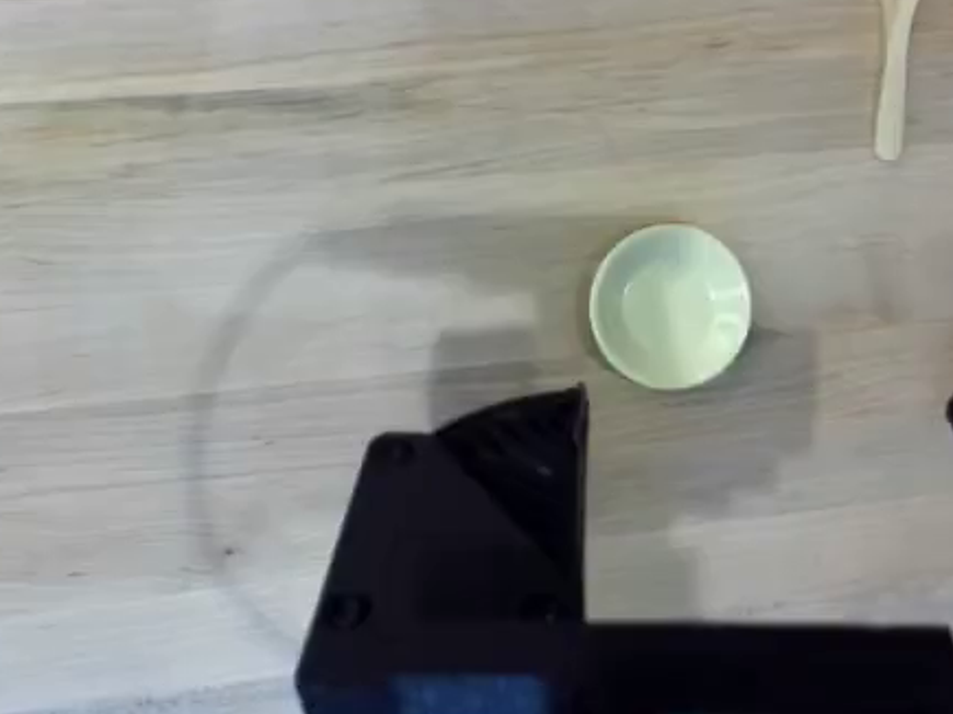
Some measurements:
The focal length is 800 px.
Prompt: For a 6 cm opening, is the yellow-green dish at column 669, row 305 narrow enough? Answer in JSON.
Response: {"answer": false}

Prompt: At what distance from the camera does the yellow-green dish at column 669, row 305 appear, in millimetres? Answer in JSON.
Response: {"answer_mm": 393}

